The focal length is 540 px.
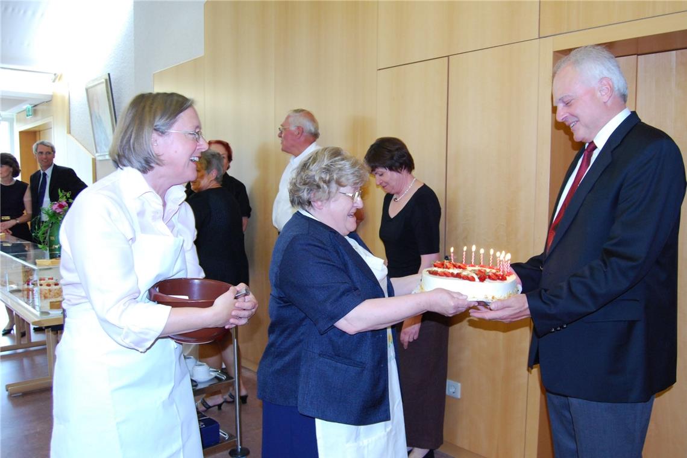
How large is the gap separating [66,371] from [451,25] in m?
2.59

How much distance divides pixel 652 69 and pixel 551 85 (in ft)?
1.66

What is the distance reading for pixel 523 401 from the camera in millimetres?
2869

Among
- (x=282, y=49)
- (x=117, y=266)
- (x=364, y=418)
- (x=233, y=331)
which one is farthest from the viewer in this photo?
(x=282, y=49)

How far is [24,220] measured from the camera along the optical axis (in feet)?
20.8

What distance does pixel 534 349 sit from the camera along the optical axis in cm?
203

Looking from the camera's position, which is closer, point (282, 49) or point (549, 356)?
point (549, 356)

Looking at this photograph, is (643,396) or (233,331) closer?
(643,396)

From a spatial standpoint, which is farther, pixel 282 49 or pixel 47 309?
pixel 282 49

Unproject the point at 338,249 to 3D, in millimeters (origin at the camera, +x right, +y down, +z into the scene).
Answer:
(-16, 64, 1703)

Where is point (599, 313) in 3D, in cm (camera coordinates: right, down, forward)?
(85, 28, 179)

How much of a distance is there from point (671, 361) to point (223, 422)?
9.35 feet

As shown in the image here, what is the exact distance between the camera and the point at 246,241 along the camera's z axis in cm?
487

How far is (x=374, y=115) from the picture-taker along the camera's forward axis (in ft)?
11.8

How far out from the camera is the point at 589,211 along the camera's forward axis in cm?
181

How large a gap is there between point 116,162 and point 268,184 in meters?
2.98

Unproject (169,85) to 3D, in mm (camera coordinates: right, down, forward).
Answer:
(-1921, -1583, 5953)

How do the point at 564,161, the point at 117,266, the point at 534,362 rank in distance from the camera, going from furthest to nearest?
1. the point at 564,161
2. the point at 534,362
3. the point at 117,266

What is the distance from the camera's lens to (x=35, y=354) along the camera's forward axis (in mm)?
5277

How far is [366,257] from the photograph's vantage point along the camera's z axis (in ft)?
6.23

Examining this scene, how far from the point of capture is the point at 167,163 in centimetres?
164

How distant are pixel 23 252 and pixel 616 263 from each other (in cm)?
486

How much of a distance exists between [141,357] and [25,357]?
4462 mm
